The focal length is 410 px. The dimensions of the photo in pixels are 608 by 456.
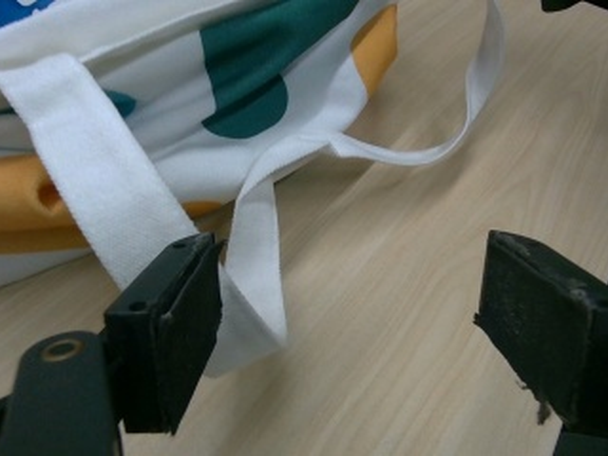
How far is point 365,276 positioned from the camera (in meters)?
0.208

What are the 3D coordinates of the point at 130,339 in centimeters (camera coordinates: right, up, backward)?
(-2.8, -1.8, -6.6)

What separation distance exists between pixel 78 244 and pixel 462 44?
335mm

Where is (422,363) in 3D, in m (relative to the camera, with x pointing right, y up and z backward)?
(0.054, -0.062, -0.184)

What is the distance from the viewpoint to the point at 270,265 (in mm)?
173

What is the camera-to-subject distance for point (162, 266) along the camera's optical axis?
0.266ft

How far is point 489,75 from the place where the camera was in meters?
0.245

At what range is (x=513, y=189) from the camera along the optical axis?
25.5 centimetres

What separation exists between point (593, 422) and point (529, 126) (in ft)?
0.904

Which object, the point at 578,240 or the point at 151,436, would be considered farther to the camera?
the point at 578,240

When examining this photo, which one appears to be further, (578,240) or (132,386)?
(578,240)

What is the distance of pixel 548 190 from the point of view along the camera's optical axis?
0.843 feet

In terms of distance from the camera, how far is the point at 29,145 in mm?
155

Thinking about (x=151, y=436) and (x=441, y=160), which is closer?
(x=151, y=436)

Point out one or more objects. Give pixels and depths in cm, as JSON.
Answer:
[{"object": "strap", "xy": [253, 257], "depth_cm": 17.0}]

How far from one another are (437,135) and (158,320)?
25.3 centimetres

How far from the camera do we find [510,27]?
0.378 meters

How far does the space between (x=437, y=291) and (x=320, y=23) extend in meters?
0.142
